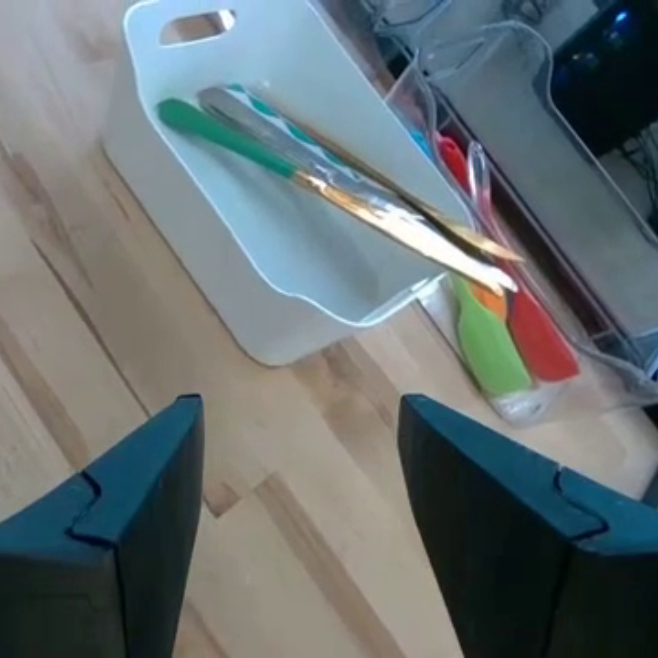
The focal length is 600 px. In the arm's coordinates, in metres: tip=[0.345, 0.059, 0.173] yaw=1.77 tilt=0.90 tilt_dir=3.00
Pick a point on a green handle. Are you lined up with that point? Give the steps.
Green handle: pixel (181, 117)
Spot straight below the gripper: (118, 542)
Error right in the image ≈ 0.009 m
Error up in the image ≈ 0.246 m
Image right, in the arm's axes = (cos(yaw), sin(yaw)) = (cos(1.77), sin(1.77)) = (-0.198, 0.980)
Image up, in the arm's axes = (-sin(yaw), cos(yaw)) = (-0.980, -0.198)
Move = error right × image right + error up × image up = 0.009 × (-0.198, 0.980) + 0.246 × (-0.980, -0.198) = (-0.243, -0.040) m
New position = tip + move = (0.345, 0.059) + (-0.243, -0.040) = (0.102, 0.019) m
Length of the move = √((-0.243)² + (-0.040)²) = 0.246 m
Lined up (within 0.02 m)? 0.246 ≥ 0.02, so no
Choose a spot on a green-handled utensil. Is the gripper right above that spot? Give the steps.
Green-handled utensil: pixel (494, 362)
Spot straight below the gripper: (118, 542)
Error right in the image ≈ 0.243 m
Error up in the image ≈ 0.129 m
Image right, in the arm's axes = (cos(yaw), sin(yaw)) = (cos(1.77), sin(1.77)) = (-0.198, 0.980)
Image up, in the arm's axes = (-sin(yaw), cos(yaw)) = (-0.980, -0.198)
Move = error right × image right + error up × image up = 0.243 × (-0.198, 0.980) + 0.129 × (-0.980, -0.198) = (-0.175, 0.213) m
New position = tip + move = (0.345, 0.059) + (-0.175, 0.213) = (0.170, 0.272) m
Length of the move = √((-0.175)² + 0.213²) = 0.276 m
Lined up (within 0.02 m)? 0.276 ≥ 0.02, so no
